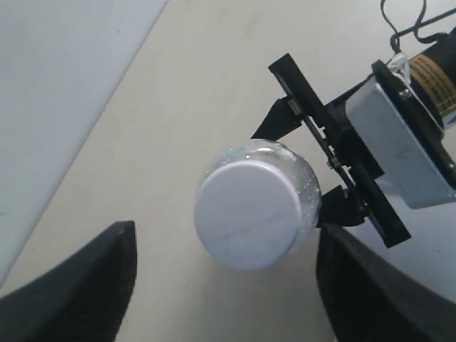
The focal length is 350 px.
- how far r the fingers from the bottle
In centimetres, please. Just the number.
= 1.9
- how far r the fingers from the label
In centimetres, please. Just the number.
= 18.8
